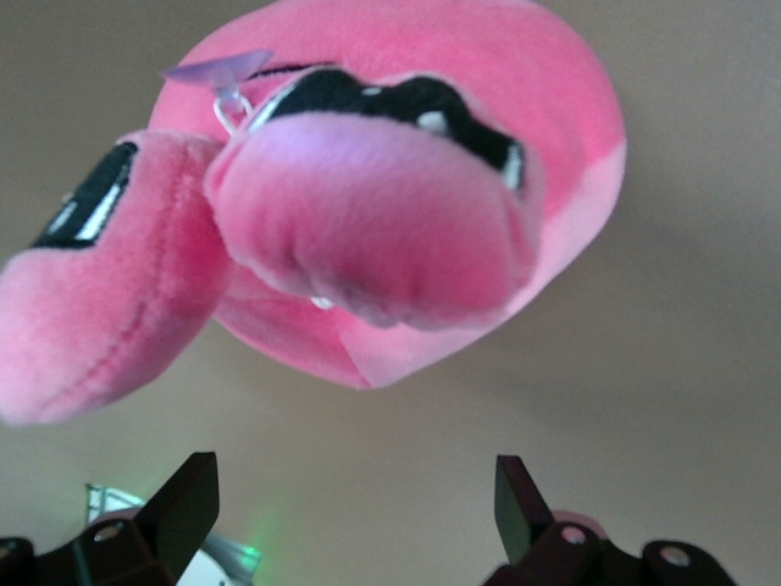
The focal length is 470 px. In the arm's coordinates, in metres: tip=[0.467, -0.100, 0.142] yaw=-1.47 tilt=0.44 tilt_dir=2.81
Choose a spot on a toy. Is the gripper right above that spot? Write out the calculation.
Toy: at (388, 183)
Where the gripper would land: (418, 277)
Error right in the image ≈ 0.018 m, ignoring height (the point only appears left of the landing spot because of the viewpoint)
Error up in the image ≈ 0.113 m
Image right, in the arm's axes = (cos(yaw), sin(yaw)) = (cos(-1.47), sin(-1.47)) = (0.101, -0.995)
Image up, in the arm's axes = (-sin(yaw), cos(yaw)) = (0.995, 0.101)
Move = error right × image right + error up × image up = 0.018 × (0.101, -0.995) + 0.113 × (0.995, 0.101) = (0.114, -0.006) m
New position = tip + move = (0.467, -0.100) + (0.114, -0.006) = (0.581, -0.106) m
Length of the move = √(0.114² + (-0.006)²) = 0.114 m
Lined up (within 0.02 m)? 0.114 ≥ 0.02, so no
